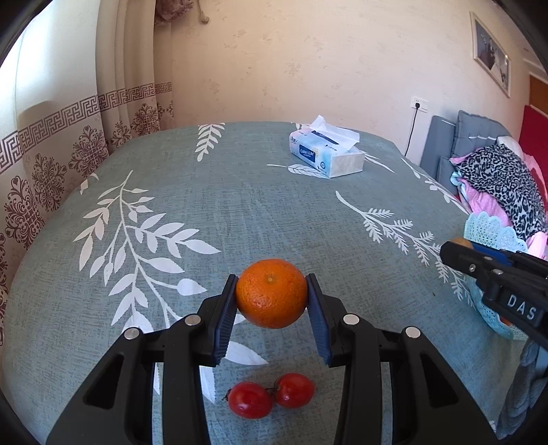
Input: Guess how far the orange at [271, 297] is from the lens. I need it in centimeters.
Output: 9.6 centimeters
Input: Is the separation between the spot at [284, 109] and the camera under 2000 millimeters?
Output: yes
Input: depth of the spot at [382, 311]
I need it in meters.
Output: 0.166 meters
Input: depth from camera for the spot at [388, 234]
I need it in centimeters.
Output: 24.4 centimeters
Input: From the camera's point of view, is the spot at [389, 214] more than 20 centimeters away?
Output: yes
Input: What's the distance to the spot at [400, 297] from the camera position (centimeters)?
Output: 17.6 centimeters
